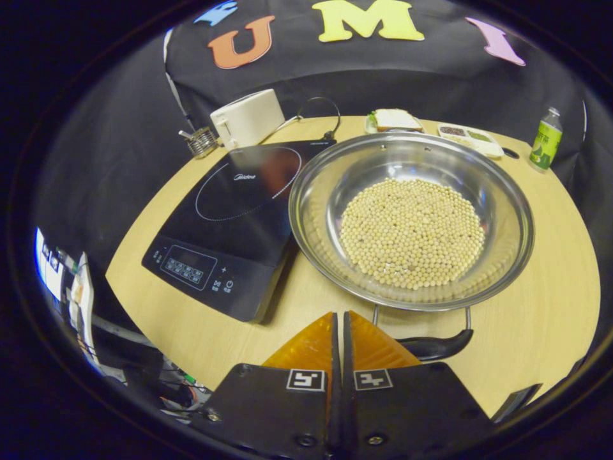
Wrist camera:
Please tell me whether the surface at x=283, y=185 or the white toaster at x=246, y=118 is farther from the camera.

white toaster at x=246, y=118

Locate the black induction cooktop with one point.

x=227, y=223

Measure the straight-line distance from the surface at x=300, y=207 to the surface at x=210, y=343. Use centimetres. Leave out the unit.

23.4

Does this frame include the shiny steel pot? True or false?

true

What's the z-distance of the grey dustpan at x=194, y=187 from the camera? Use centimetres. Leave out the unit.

no grey dustpan in this image

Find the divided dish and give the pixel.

x=470, y=137

